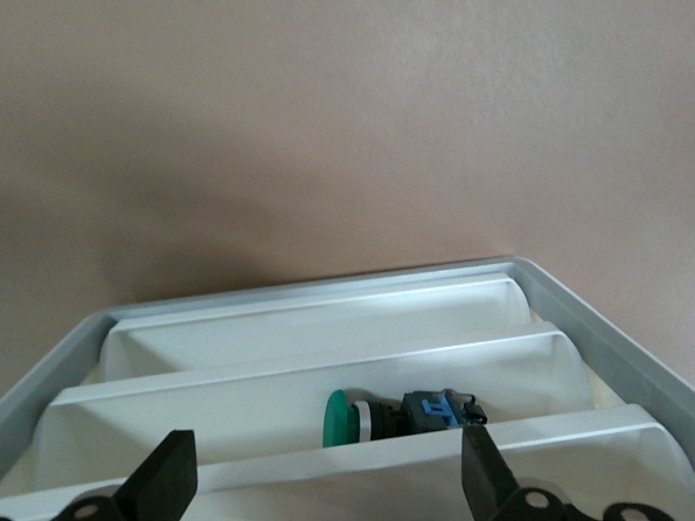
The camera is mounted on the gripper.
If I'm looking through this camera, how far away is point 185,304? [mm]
290 mm
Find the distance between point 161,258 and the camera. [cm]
29.4 cm
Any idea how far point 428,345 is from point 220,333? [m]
0.137 m
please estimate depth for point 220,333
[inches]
11.4 in
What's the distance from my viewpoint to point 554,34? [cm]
25.6 cm
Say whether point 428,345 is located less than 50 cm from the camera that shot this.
Yes
